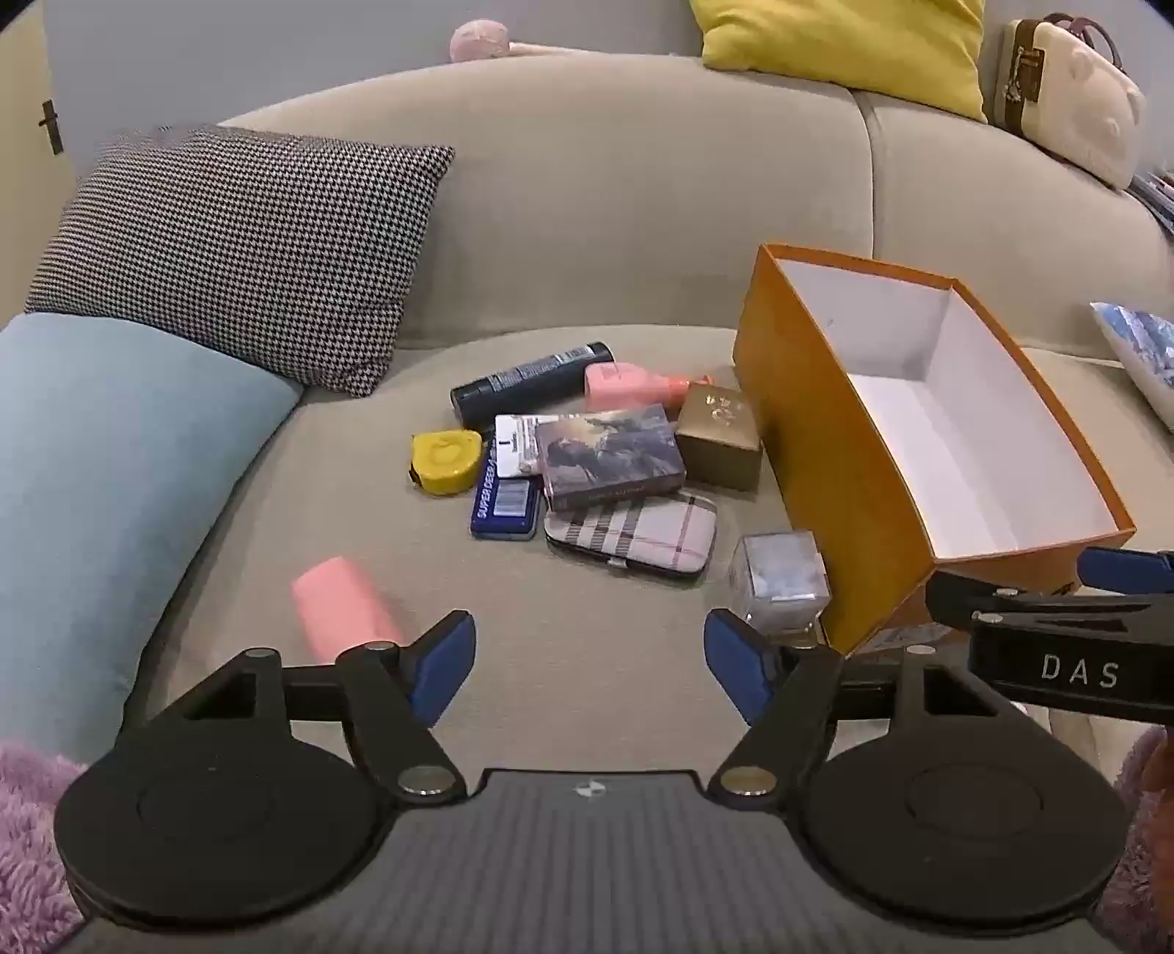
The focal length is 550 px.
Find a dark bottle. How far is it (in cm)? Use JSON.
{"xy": [552, 379], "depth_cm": 40.9}
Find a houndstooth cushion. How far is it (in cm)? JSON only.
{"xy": [275, 249], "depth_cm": 38.3}
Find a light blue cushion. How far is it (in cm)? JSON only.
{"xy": [132, 428], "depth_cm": 29.1}
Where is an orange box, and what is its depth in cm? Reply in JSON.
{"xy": [919, 445], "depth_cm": 39.1}
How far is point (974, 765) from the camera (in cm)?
5.5
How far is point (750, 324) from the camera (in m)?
0.397
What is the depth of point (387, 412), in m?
0.433
